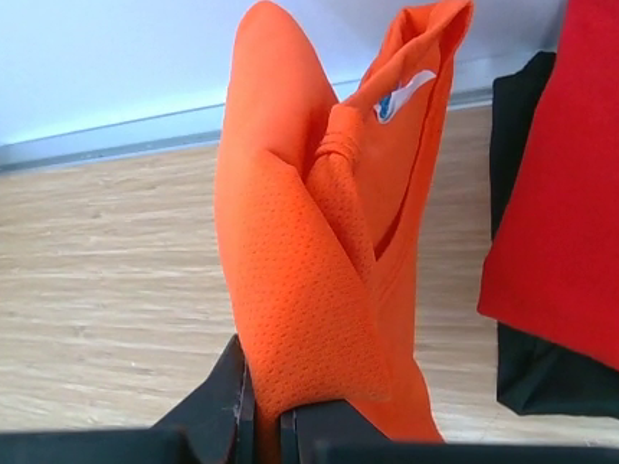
How far back from the lens is the spot at pixel column 613, row 87? (in inches) No need to be exact.
12 inches
Please verify whether the lens is less than 2 inches from the spot at pixel column 356, row 255.
no
How far off is the spot at pixel column 118, row 100 from whoever took this picture? (in inches) No need to be exact.
18 inches
is the spot at pixel column 140, row 310 closer than 10 inches to the camera
no
quick q: the spot at pixel column 62, row 43 under 20 inches from the cam?
yes
Quick one: the spot at pixel column 585, row 303 or the spot at pixel column 12, row 176, which is farther out from the camera?
the spot at pixel column 12, row 176
